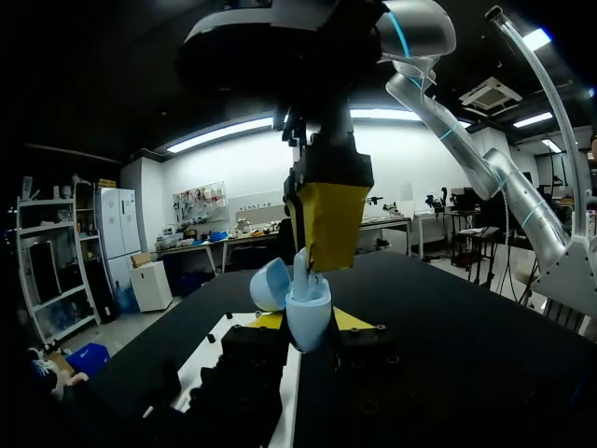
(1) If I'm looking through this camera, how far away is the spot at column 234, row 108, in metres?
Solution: 2.481 metres or so.
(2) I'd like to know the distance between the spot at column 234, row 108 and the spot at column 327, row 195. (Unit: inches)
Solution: It comes to 132.5 inches.
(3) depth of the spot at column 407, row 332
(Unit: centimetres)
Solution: 23.3 centimetres or so.
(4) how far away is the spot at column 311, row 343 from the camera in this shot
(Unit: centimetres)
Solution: Estimated at 8.9 centimetres.
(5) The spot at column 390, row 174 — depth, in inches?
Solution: That's 119.0 inches.
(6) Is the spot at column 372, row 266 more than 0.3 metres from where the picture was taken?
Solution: yes
